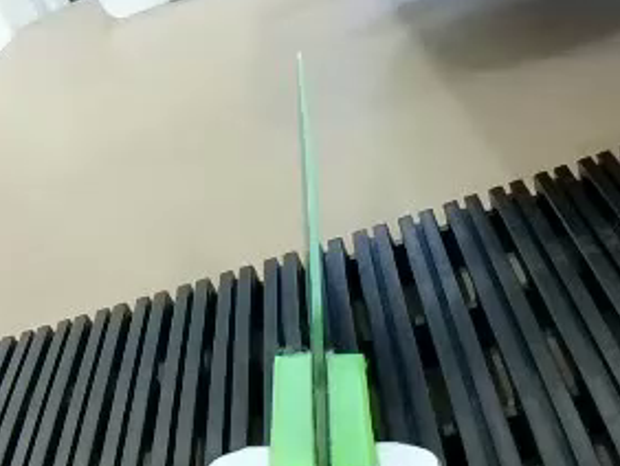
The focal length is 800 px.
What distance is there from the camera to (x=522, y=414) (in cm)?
17.9

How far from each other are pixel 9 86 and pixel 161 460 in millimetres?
598

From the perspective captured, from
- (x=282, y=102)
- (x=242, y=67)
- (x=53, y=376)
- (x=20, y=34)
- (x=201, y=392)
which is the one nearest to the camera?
(x=201, y=392)

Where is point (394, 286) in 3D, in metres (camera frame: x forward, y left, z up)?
(0.232, -0.025, -0.016)

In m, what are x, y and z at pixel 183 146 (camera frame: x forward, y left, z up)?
(0.435, 0.070, 0.048)

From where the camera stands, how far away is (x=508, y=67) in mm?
381

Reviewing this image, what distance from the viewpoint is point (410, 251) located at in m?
0.244

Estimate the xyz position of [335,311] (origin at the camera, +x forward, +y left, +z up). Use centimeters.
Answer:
(23.5, -0.7, -2.3)

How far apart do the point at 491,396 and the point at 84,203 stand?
0.288 metres

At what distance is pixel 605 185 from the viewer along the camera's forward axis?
0.239m

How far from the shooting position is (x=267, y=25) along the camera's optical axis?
1.905 feet

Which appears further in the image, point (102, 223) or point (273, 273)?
point (102, 223)

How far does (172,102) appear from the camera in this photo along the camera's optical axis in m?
0.505

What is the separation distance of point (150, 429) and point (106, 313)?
2.58 inches

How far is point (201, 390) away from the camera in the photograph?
0.736ft

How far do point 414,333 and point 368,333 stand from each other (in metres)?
0.014

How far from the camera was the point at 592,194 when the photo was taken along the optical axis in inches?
9.56

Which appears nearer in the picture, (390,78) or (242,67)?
(390,78)

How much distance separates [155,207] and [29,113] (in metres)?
0.282

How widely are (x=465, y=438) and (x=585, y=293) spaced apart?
55 millimetres

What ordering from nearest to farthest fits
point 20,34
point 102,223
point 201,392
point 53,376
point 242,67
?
point 201,392, point 53,376, point 102,223, point 242,67, point 20,34

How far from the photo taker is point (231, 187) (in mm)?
369

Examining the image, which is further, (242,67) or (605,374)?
(242,67)
